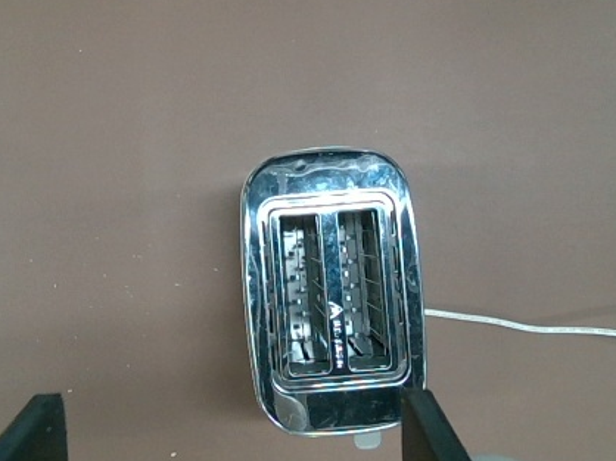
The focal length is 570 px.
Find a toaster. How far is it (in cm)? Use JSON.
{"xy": [335, 287], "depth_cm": 49.2}
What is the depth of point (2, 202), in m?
0.67
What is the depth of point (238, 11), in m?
0.69
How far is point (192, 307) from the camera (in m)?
0.67
